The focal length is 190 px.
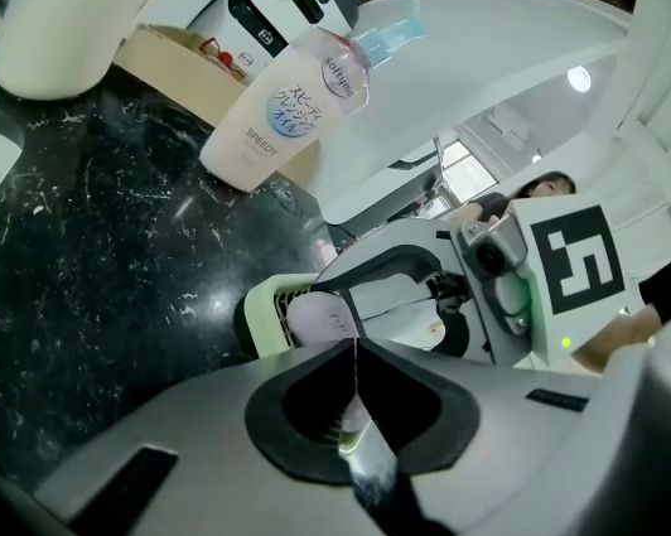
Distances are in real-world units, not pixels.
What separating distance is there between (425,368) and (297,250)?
0.154 m

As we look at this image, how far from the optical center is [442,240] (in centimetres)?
11.7

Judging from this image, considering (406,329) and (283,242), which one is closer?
(283,242)

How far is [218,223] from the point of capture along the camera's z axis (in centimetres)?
12.1

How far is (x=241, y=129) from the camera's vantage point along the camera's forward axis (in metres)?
0.106

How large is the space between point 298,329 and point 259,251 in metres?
0.070

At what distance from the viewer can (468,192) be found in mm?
4915

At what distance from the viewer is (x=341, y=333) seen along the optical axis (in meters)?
0.116

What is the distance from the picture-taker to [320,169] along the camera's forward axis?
1.953ft

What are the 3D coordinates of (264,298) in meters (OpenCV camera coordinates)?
(-0.042, 0.018, 0.109)

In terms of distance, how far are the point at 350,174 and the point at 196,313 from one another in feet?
1.964

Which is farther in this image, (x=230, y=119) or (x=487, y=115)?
(x=487, y=115)

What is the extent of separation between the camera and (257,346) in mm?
104

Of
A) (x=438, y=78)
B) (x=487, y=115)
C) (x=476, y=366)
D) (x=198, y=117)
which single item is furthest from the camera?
(x=487, y=115)

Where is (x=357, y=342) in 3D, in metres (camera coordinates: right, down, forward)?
(0.012, 0.043, 0.108)

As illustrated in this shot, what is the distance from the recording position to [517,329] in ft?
0.283

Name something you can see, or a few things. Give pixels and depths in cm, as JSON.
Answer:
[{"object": "dish", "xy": [262, 305], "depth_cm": 10.7}, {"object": "soap", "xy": [314, 320], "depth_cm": 11.3}]

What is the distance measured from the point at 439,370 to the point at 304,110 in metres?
0.163
